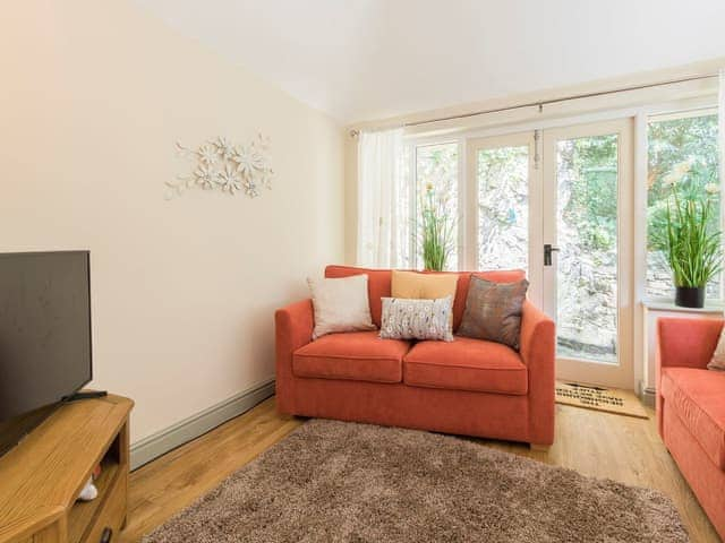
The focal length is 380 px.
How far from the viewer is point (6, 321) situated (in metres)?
1.04

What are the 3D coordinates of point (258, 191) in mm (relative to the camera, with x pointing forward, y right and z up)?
(2605, -713, 549)

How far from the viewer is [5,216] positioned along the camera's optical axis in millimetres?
1399

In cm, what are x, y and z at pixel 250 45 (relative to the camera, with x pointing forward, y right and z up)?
(232, -68, 139)

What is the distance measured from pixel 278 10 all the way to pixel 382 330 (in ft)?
6.62

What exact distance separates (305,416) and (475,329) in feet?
3.93

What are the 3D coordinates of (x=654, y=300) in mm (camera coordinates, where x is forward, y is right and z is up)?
(2645, 2036, -202)

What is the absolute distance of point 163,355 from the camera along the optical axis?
6.52 ft

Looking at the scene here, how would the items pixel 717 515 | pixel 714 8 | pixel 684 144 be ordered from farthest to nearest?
pixel 684 144 → pixel 714 8 → pixel 717 515

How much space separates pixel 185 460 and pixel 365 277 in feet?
5.14

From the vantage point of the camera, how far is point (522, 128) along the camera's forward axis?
3018 mm

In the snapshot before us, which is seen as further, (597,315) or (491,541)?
(597,315)

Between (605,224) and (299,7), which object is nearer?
(299,7)

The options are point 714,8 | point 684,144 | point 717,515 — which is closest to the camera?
point 717,515

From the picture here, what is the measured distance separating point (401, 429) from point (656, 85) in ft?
9.14

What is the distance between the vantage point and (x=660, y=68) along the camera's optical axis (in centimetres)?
253

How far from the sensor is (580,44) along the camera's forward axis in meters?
2.45

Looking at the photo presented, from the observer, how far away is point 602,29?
2.34 meters

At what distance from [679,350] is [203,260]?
2.56 m

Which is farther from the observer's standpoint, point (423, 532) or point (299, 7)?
point (299, 7)

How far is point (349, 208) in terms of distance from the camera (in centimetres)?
369

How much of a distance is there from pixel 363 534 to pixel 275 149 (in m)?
2.39

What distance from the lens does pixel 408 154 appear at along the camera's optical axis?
136 inches
